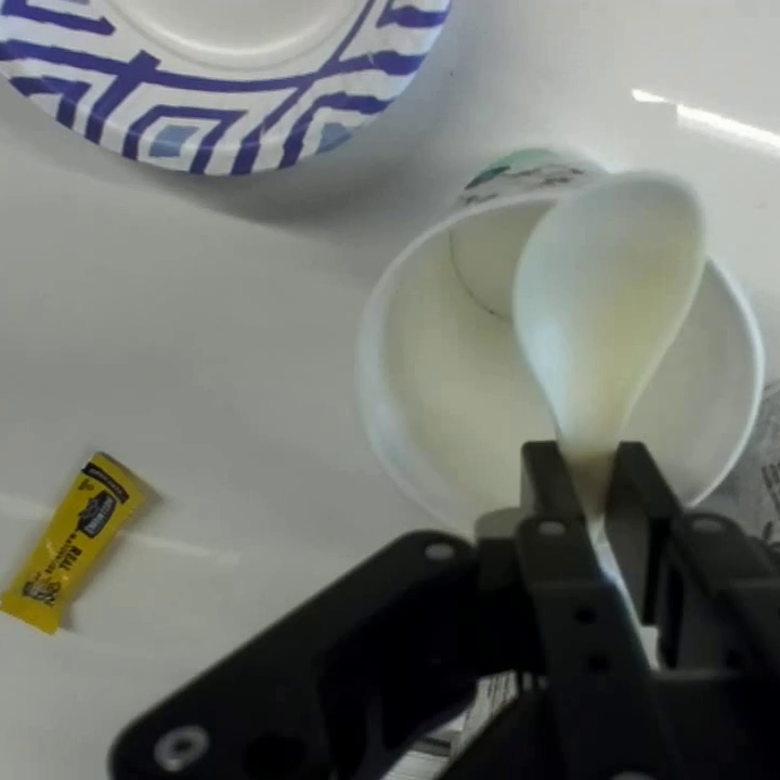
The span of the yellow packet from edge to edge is 24 mm.
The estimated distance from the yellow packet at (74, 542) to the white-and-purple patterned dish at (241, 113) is 207 mm.
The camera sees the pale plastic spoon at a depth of 151 mm.
